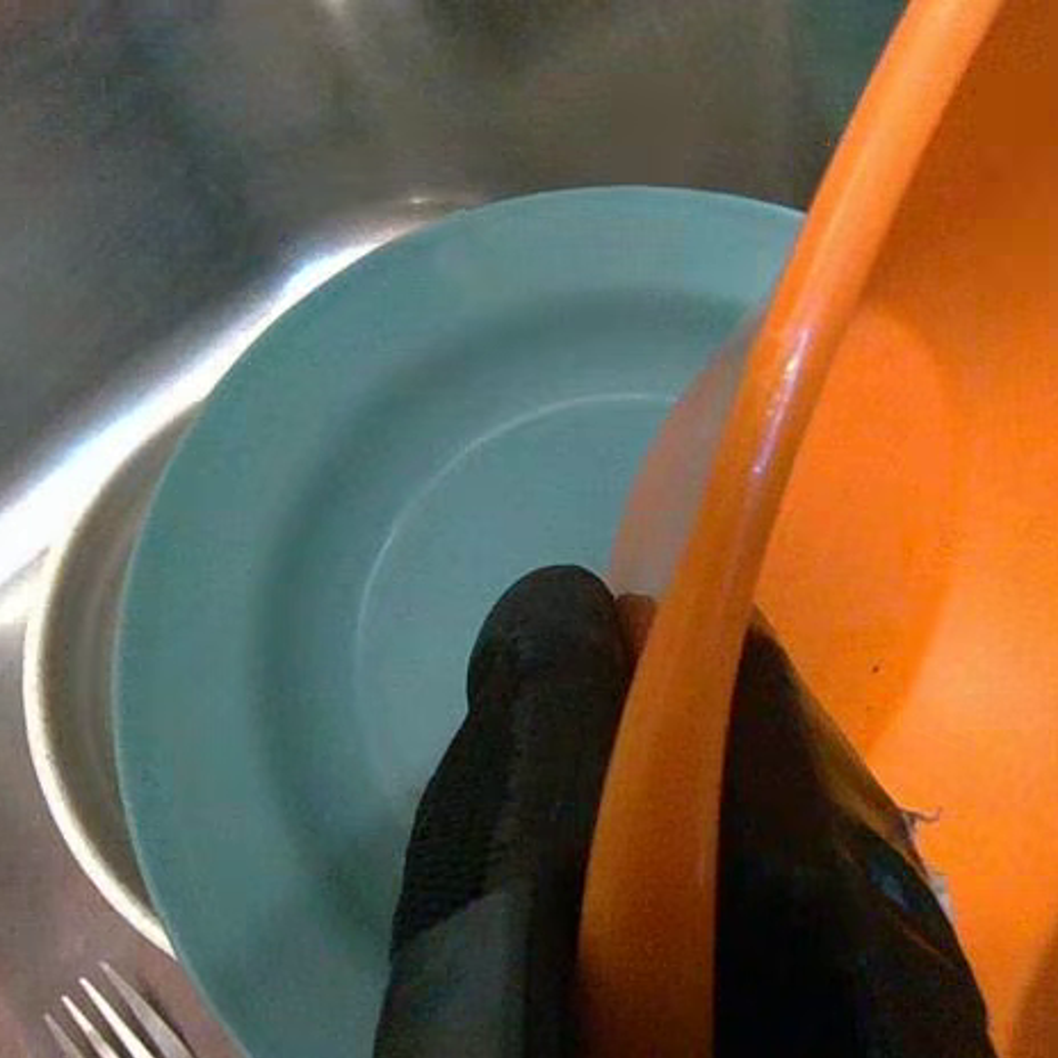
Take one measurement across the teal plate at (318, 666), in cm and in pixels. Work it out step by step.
Physical size ~ 19.5 cm
Edge pixels: (173, 942), (568, 191)
Size in pixels = sqrt((568 - 173)**2 + (942 - 191)**2) = 849 px
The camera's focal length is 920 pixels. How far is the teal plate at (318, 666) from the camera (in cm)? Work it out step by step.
Depth = focal length * physical size / size in pixels = 920 * 19.5 / 849 = 21.1 cm
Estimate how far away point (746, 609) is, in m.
0.060
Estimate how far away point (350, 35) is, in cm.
29.0
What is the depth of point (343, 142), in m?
0.314
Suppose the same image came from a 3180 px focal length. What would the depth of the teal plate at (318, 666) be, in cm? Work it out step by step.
Depth = focal length * physical size / size in pixels = 3180 * 19.5 / 849 = 73.0 cm
